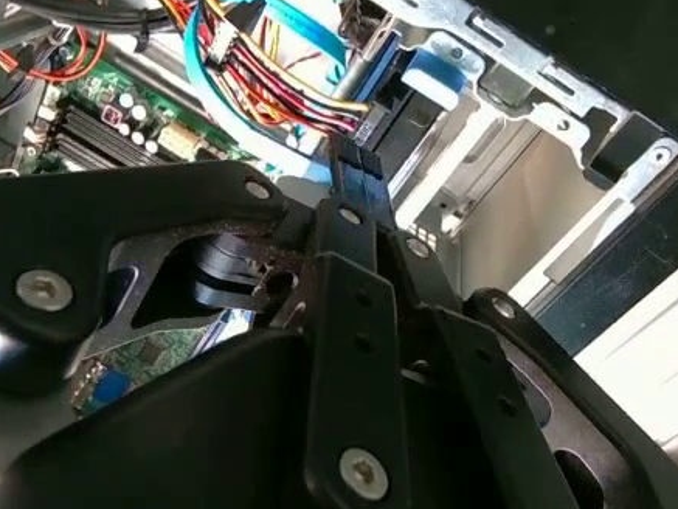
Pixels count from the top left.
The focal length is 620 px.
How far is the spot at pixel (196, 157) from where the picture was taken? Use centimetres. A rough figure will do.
About 34 cm.
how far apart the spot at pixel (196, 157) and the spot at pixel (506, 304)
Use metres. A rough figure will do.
About 0.26 m.
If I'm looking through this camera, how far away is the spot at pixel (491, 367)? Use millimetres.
About 94 mm.
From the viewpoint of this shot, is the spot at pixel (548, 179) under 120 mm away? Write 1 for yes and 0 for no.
0
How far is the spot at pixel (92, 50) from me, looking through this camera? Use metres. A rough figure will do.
About 0.34 m.
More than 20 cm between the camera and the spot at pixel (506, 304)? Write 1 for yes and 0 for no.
0
